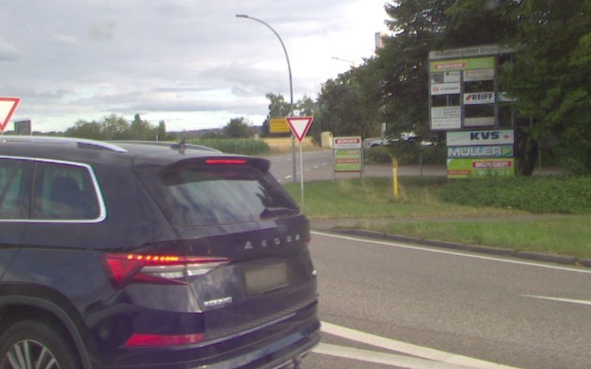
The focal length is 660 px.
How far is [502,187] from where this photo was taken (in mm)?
20842

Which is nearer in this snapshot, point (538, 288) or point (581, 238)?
point (538, 288)

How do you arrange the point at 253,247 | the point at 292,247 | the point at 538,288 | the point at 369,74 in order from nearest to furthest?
the point at 253,247 < the point at 292,247 < the point at 538,288 < the point at 369,74

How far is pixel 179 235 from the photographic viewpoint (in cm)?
315

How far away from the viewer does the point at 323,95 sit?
55996 mm

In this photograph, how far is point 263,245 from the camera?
351cm

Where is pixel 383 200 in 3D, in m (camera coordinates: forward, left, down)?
(21.77, -2.85, 0.50)

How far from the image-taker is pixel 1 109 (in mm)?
13825

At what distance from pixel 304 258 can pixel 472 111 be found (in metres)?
24.9

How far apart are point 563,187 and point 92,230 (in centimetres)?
1831

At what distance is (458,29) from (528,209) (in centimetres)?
747

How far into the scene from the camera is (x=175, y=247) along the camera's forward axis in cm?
315

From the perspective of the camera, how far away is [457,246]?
11.9 metres

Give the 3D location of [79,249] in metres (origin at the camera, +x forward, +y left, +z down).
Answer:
(3.24, 1.08, 0.31)

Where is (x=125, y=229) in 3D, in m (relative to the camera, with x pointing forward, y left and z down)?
(3.11, 0.81, 0.21)

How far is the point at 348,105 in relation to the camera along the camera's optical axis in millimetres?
55096

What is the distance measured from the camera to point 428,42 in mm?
28047

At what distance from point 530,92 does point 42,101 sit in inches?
598

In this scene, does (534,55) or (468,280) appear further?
(534,55)

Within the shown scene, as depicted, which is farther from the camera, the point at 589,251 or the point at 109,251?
the point at 589,251

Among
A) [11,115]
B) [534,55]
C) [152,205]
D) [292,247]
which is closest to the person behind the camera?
[152,205]

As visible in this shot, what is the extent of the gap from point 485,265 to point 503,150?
1609 cm

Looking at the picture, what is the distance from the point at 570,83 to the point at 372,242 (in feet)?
43.4
